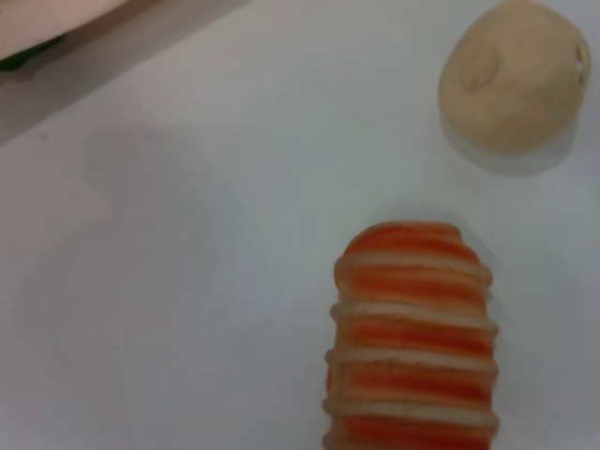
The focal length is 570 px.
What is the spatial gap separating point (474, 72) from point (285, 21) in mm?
111

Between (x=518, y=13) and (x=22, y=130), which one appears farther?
(x=22, y=130)

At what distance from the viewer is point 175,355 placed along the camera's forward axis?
241mm

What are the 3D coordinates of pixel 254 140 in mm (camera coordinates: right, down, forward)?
(-25, -42, 274)

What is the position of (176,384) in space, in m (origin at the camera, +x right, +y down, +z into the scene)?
(-0.054, 0.066, 0.237)

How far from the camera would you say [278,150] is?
271 millimetres

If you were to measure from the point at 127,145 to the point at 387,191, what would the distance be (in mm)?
127

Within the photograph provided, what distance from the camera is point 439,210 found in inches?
10.05

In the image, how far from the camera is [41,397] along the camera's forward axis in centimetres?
23.9

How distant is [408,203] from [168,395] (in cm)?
13.2

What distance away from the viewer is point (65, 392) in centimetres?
23.9

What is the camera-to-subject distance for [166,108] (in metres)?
0.28

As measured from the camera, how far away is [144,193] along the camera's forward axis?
0.881ft

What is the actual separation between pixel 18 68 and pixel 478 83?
9.03 inches

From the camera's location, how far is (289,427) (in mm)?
229

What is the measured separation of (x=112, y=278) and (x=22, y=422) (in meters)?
0.07

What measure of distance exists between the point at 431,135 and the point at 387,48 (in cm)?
5.3

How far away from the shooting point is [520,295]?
0.790ft

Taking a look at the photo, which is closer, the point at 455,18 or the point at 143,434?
the point at 143,434

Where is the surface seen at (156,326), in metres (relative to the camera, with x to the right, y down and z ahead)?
(-0.065, 0.043, 0.246)
